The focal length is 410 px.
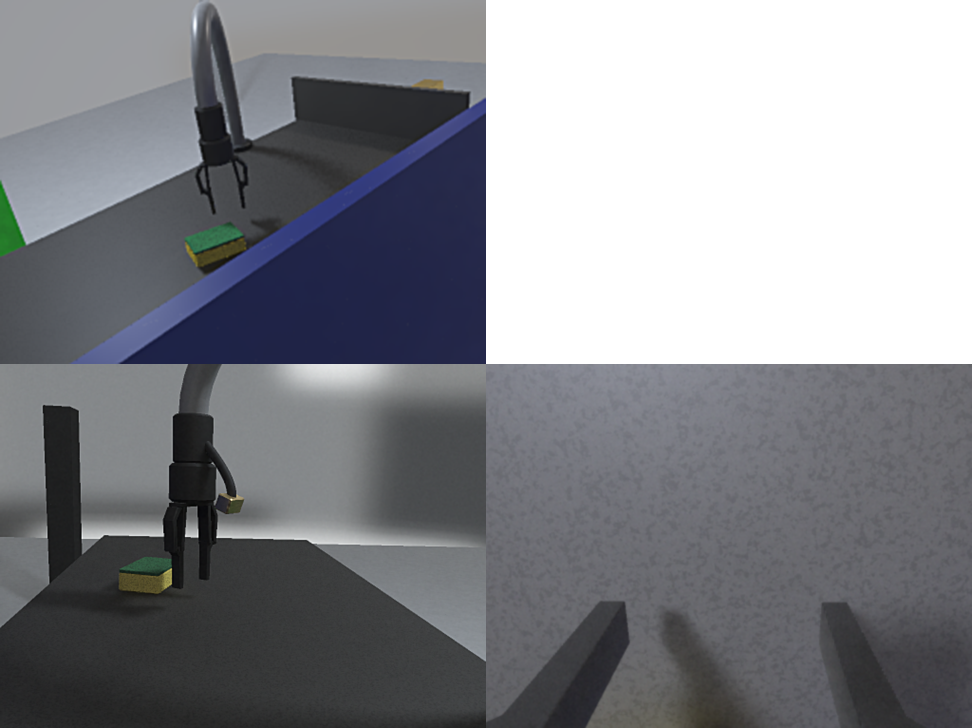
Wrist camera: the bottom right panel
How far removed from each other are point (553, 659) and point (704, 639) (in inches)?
2.95

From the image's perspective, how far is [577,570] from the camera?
0.163m

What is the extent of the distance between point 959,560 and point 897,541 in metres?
0.027

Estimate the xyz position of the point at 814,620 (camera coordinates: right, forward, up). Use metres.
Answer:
(0.035, 0.165, -0.030)

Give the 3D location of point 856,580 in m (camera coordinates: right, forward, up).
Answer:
(0.050, 0.159, -0.014)

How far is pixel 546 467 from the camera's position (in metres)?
0.151

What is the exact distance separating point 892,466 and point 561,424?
11.7 cm

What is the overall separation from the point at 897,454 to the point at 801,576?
0.057m

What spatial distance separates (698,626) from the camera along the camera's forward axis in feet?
0.553

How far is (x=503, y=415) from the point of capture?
0.146 meters

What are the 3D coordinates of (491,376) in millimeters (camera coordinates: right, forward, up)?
(-78, 142, 56)

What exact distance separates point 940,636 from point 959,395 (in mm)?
94

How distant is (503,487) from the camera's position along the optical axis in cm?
15.4

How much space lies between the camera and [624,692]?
0.589 ft

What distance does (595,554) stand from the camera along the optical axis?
0.526ft

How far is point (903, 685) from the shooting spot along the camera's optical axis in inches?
6.83

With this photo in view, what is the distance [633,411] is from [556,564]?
0.065 m

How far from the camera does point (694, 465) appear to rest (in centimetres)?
14.8
